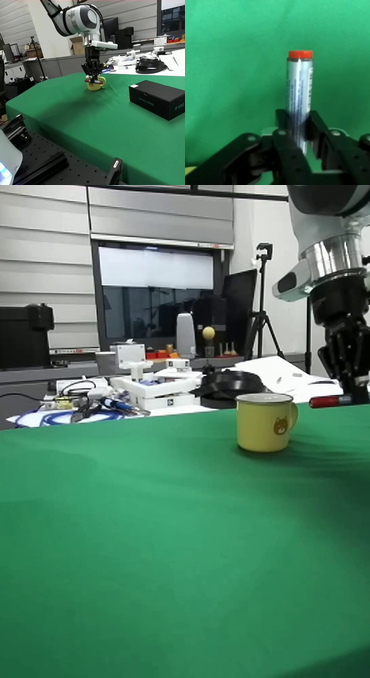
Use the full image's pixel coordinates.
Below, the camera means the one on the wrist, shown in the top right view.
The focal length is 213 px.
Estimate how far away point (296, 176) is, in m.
0.084
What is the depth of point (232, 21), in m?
0.224
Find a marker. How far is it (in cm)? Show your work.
Pixel: (299, 84)
Endpoints: (287, 102), (310, 102)
Apparent span = 310 - 287 = 23 px
Actual span ~ 1.7 cm
Distance = focal length * actual span / apparent span = 213 * 1.7 / 23 = 15.7 cm
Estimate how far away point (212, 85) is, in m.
0.232
